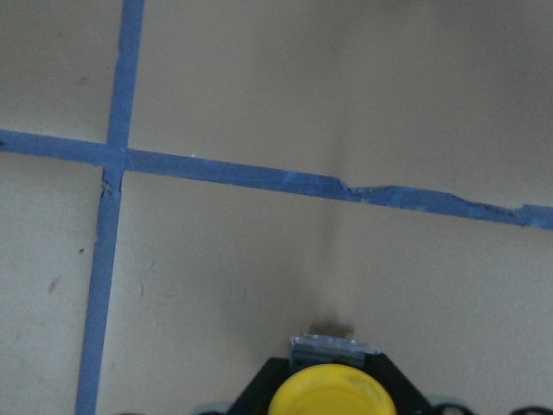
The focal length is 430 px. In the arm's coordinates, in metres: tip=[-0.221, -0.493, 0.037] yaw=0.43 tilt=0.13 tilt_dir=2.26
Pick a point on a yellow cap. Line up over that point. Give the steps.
Yellow cap: at (329, 404)
Spot straight below the gripper: (325, 378)
Error right in the picture ≈ 0.000 m
Error up in the picture ≈ 0.007 m (measured parallel to the ground, though from here the point appears below the landing spot)
Picture right, in the arm's axes = (cos(yaw), sin(yaw)) = (cos(0.43), sin(0.43)) = (0.909, 0.417)
Picture up, in the arm's axes = (-sin(yaw), cos(yaw)) = (-0.417, 0.909)
Move = error right * picture right + error up * picture up = 0.000 * (0.909, 0.417) + 0.007 * (-0.417, 0.909) = (-0.003, 0.006) m
New position = tip + move = (-0.221, -0.493) + (-0.003, 0.006) = (-0.224, -0.487) m
Length of the move = sqrt((-0.003)^2 + 0.006^2) = 0.007 m
Lined up before moving (within 0.02 m)? 0.007 < 0.02, so yes
